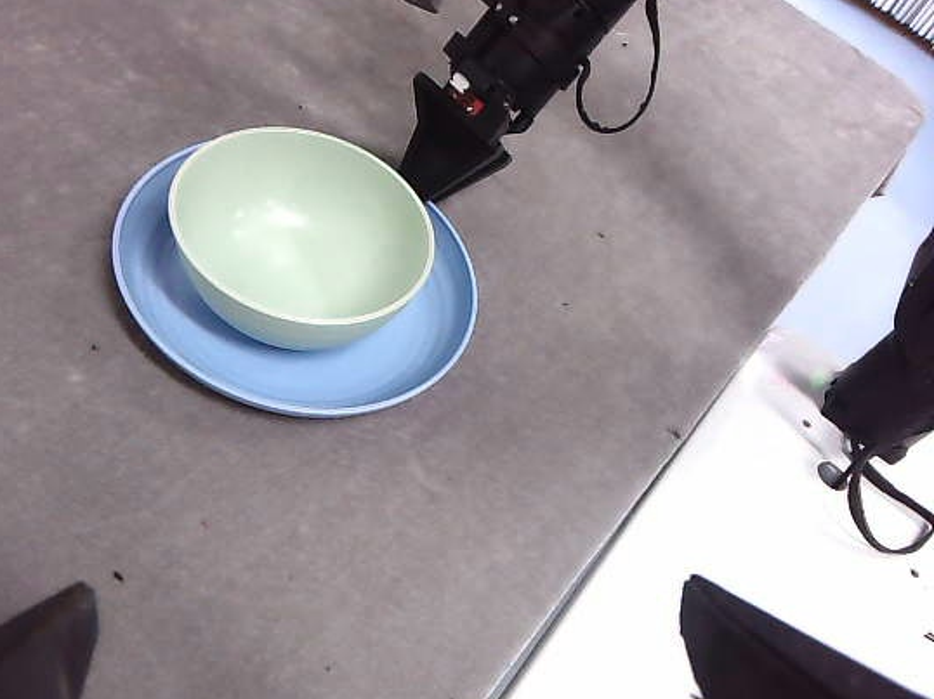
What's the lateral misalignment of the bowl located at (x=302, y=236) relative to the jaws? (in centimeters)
left: 5.4
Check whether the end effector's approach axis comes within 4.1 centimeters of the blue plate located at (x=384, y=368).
No
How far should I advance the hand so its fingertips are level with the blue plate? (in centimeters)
30.6
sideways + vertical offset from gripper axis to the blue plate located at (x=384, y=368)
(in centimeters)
left: 0.5, down: 5.7
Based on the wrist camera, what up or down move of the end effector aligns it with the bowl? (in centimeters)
up: 0.5
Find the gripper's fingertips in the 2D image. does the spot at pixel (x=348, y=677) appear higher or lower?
Lower
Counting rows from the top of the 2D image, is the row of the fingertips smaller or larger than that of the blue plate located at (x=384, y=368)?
Larger
